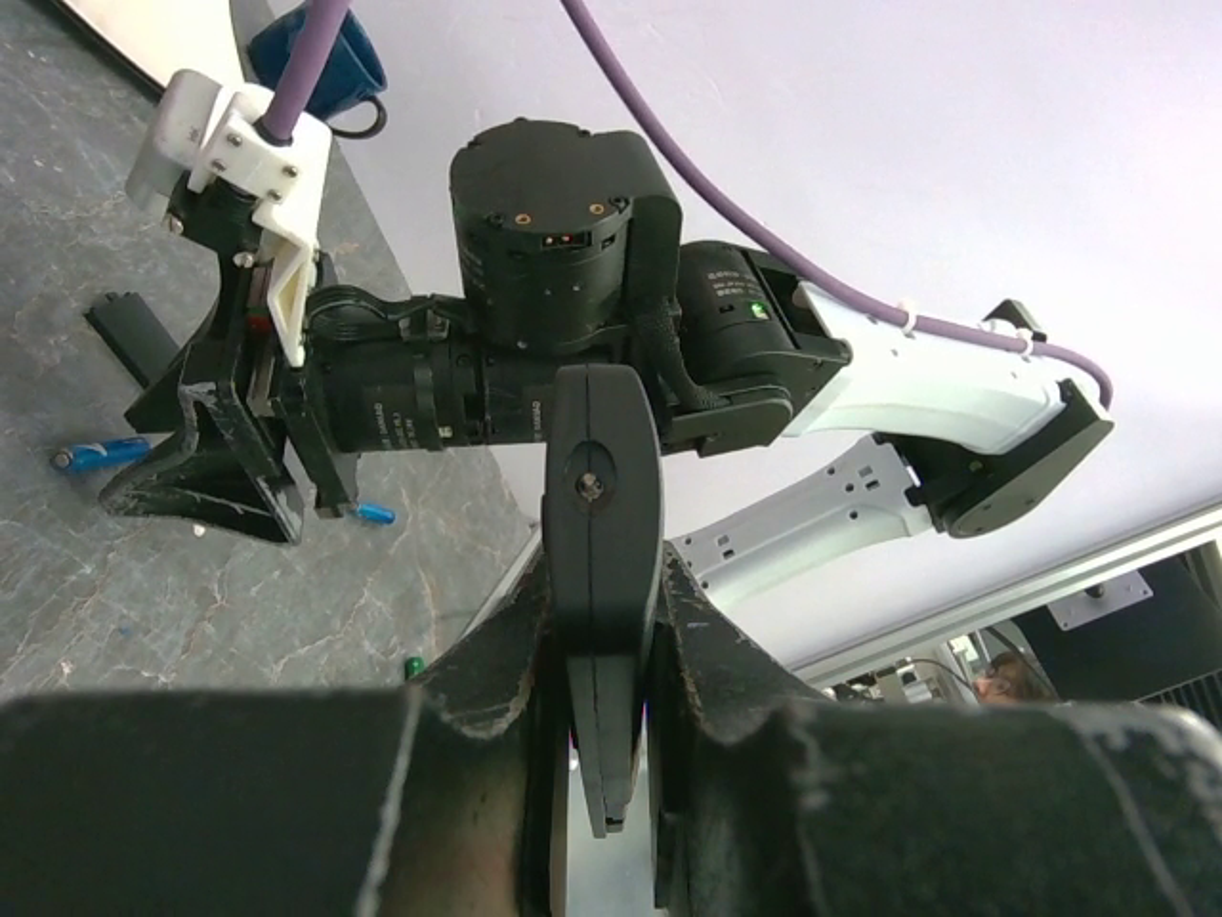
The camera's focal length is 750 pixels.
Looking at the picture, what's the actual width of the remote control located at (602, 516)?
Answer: About 1.2 cm
